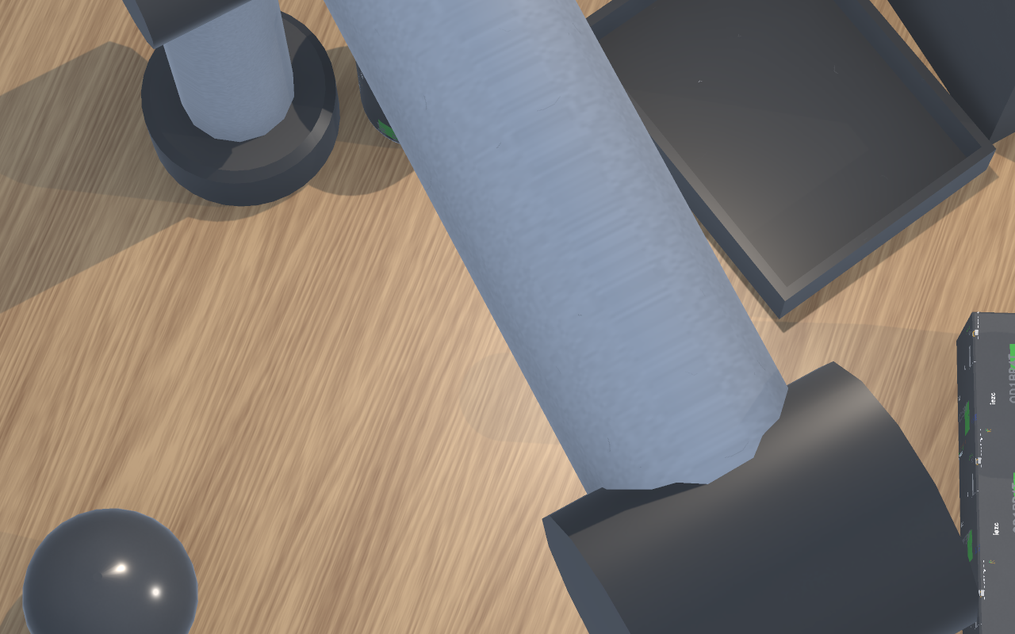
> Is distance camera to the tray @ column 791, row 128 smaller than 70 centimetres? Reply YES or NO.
NO
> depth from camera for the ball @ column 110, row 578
98.4 centimetres
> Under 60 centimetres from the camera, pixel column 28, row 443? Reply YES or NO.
NO
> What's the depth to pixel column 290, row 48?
108.3 centimetres
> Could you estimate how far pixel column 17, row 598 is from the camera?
104.9 centimetres
